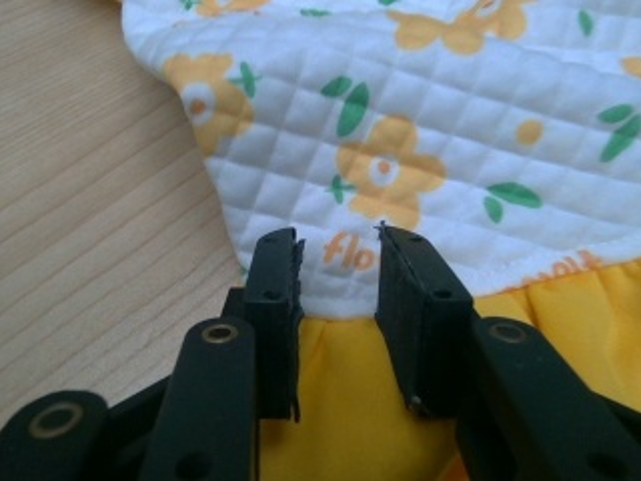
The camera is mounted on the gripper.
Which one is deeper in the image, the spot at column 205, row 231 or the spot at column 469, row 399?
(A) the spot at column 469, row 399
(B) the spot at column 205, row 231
B

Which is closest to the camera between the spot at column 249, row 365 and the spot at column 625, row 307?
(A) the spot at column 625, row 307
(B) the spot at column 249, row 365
B

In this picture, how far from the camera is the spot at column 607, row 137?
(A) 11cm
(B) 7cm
A

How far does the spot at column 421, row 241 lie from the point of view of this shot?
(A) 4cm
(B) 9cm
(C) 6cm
B

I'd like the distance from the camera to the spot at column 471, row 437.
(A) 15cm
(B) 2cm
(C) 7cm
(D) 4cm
C

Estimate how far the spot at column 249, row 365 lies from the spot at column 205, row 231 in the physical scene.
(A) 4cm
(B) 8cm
B

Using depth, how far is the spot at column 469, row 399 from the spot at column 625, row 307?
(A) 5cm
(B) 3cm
A

